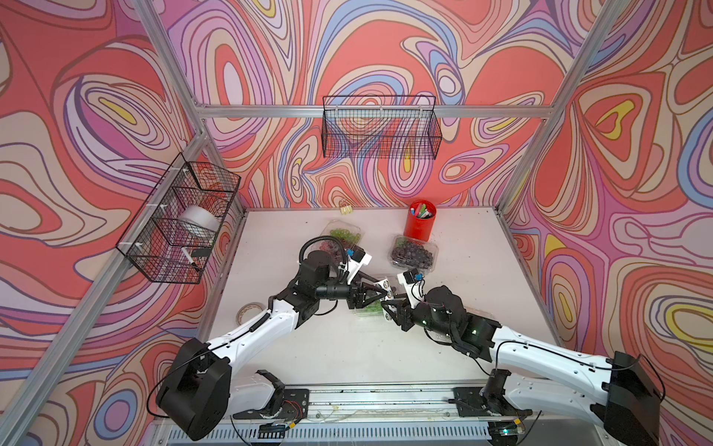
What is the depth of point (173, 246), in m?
0.768
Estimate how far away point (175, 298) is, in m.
0.837
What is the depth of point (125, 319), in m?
0.654
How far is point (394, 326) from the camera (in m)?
0.897
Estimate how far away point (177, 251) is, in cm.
75.9
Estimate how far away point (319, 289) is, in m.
0.667
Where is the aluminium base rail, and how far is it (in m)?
(404, 401), 0.765 m
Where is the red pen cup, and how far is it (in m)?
(420, 214), 1.069 m
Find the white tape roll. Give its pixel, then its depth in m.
(199, 216), 0.750 m
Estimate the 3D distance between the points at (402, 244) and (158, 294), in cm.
79.9
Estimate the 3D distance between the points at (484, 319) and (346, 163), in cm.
76.6
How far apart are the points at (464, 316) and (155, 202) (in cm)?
81.9
